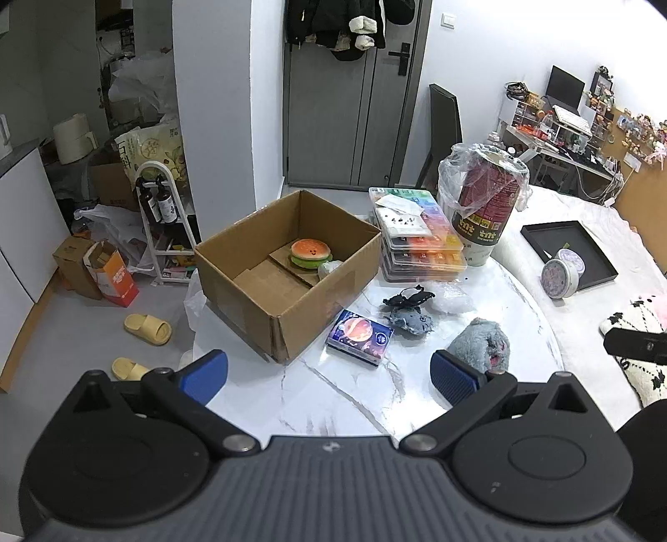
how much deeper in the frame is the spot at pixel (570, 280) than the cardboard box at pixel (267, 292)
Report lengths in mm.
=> Approx. 342 mm.
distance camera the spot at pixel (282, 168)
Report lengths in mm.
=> Approx. 1953 mm.
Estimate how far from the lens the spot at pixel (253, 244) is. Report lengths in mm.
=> Approx. 443 mm.
